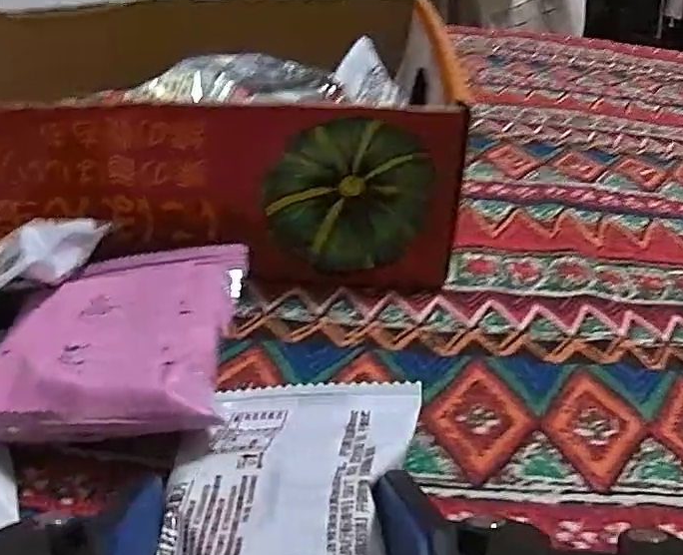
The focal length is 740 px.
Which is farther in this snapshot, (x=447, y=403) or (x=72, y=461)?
(x=447, y=403)

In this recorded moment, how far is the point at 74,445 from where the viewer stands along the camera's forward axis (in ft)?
0.61

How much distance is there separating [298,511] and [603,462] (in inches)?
4.19

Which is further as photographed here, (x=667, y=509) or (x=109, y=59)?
(x=109, y=59)

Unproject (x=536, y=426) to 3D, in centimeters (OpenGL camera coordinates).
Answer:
(5.8, -4.3, -21.2)

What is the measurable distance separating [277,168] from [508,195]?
144 millimetres

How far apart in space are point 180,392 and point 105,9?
362mm

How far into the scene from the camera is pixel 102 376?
160mm

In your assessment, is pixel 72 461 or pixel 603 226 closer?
pixel 72 461

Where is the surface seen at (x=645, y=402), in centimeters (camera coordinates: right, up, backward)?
(9.7, -3.9, -22.1)

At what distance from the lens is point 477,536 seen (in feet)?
0.32

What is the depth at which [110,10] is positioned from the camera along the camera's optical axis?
0.43 meters

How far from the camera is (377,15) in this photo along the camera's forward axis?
434 millimetres

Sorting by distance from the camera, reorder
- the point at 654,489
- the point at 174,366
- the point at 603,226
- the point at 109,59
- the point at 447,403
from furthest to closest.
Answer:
the point at 109,59, the point at 603,226, the point at 447,403, the point at 654,489, the point at 174,366

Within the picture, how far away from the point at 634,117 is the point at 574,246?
22.4 centimetres

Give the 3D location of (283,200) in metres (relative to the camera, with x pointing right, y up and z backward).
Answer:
(-0.020, 0.027, -0.256)

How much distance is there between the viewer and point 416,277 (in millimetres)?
271

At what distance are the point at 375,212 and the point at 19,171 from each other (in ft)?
0.42

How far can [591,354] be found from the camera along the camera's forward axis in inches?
9.52

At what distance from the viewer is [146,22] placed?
440 mm

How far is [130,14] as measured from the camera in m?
0.44

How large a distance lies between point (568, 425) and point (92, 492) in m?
0.14

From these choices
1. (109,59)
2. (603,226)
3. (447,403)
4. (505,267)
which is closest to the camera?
(447,403)
